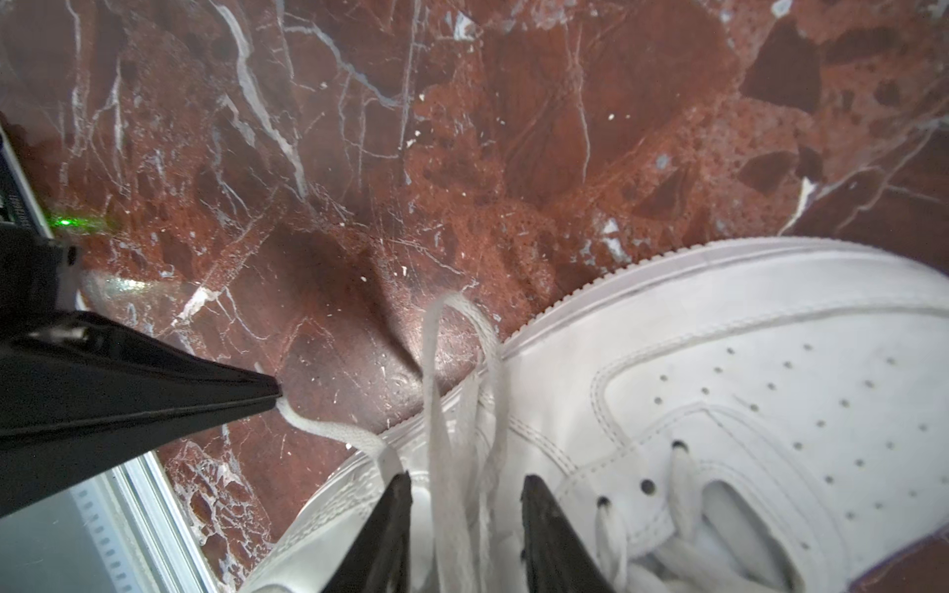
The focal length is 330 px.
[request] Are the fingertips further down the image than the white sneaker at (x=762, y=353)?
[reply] yes
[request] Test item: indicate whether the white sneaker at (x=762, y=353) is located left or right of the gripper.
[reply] right
